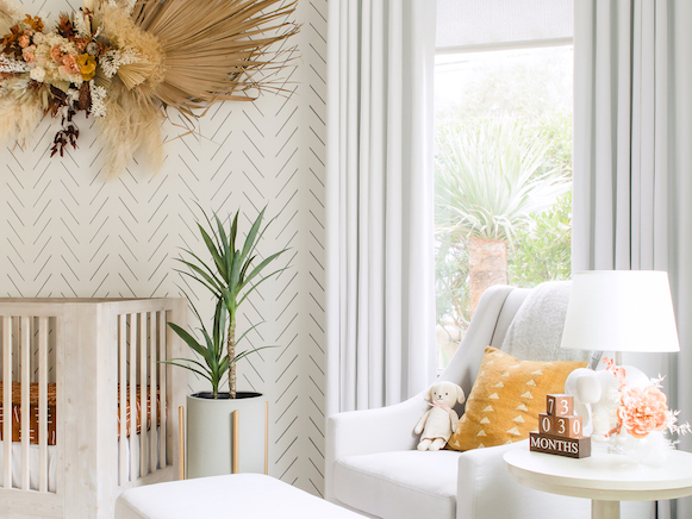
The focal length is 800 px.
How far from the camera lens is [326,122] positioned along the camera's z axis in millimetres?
2958

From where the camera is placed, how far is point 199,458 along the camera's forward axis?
2.66m

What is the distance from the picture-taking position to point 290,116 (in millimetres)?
3080

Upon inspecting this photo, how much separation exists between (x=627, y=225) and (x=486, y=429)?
0.88m

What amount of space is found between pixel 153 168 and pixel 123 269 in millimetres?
437

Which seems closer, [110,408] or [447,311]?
[110,408]

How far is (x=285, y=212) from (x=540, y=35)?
1120 mm

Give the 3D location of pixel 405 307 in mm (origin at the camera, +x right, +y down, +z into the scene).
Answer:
(208, 173, 2862)

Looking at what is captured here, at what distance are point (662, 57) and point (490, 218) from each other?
2.50 ft

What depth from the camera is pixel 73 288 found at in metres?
3.30

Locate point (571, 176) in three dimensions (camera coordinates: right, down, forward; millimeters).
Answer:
(787, -288, 2901)

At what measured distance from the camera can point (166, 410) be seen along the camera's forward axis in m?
2.95

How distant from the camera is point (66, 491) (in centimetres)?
251

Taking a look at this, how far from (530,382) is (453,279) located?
0.88 m

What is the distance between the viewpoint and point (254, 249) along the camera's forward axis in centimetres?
313

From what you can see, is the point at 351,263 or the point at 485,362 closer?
the point at 485,362

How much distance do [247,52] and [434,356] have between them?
4.41ft

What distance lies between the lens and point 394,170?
285 cm

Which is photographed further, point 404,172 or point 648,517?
point 404,172

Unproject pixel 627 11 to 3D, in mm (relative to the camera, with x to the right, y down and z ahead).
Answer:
(885, -784, 2652)

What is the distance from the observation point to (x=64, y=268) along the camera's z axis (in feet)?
10.9
